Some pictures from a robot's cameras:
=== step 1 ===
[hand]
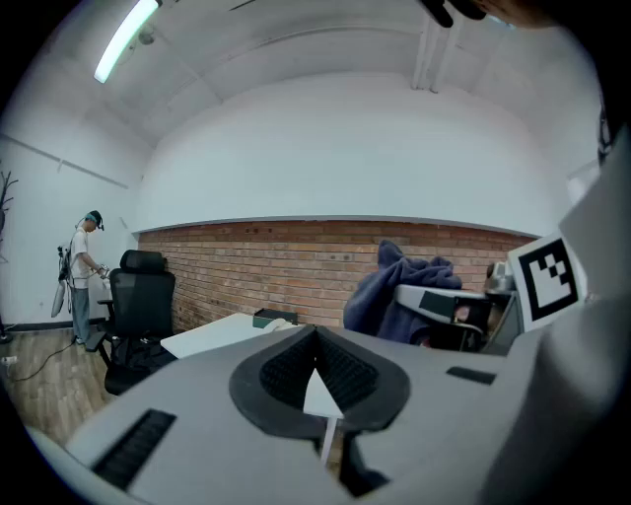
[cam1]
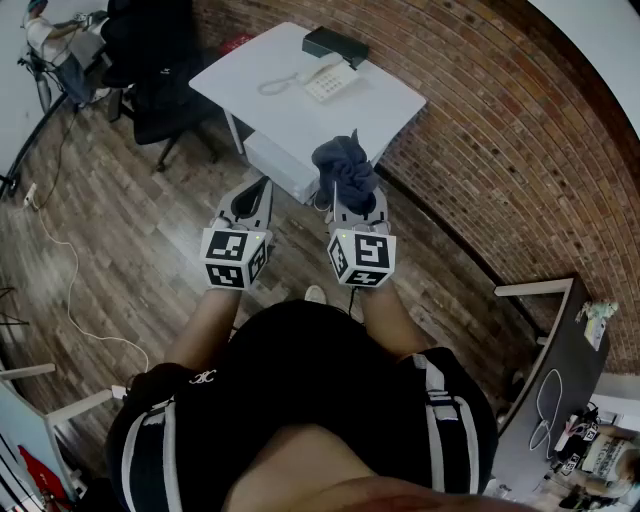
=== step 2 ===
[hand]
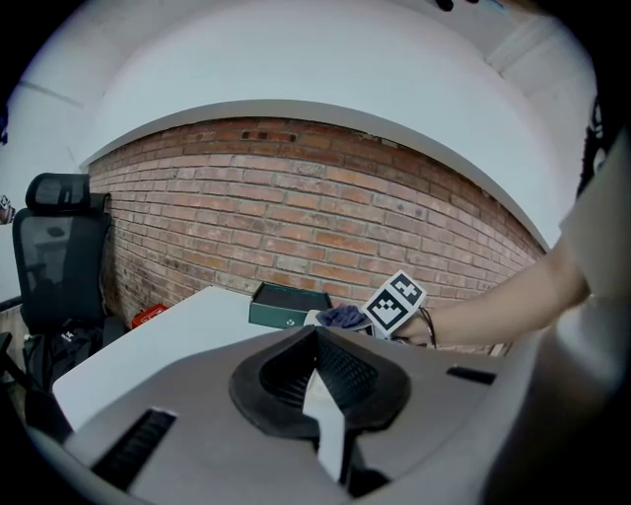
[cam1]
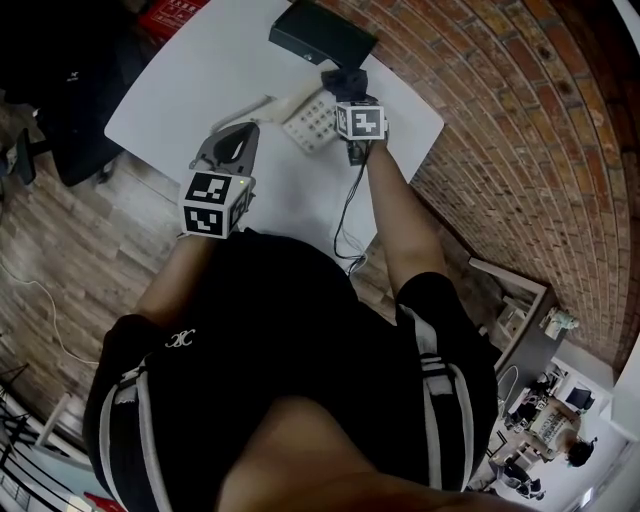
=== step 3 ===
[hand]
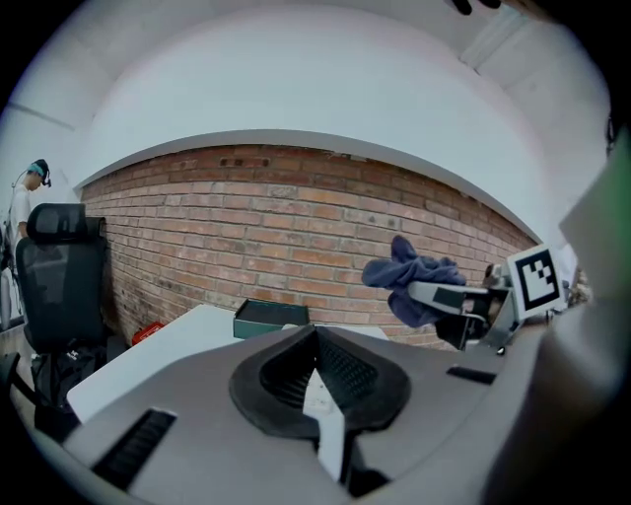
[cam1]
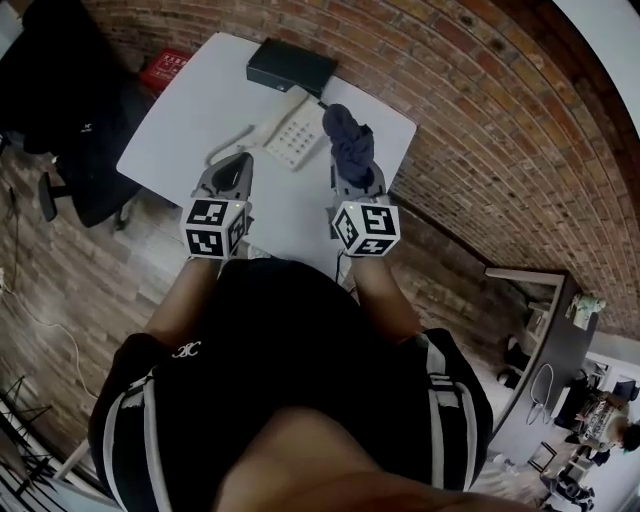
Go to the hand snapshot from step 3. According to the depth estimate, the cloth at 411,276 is 7 inches from the camera.
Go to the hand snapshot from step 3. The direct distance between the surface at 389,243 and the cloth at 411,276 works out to 17 inches.
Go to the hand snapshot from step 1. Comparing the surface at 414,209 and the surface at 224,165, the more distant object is the surface at 224,165.
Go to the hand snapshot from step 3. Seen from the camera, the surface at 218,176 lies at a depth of 21 inches.
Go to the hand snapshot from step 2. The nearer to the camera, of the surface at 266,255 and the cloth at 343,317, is the cloth at 343,317.
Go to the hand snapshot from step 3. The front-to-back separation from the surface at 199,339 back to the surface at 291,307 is 8 inches.
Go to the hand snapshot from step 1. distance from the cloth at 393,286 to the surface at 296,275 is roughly 33 inches
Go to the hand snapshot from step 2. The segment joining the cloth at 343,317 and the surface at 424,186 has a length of 23 inches.
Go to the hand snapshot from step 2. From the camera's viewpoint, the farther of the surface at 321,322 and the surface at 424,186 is the surface at 424,186.
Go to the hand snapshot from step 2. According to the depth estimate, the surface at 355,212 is 20 inches from the camera.
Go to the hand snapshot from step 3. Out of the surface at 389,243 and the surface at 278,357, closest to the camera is the surface at 278,357.
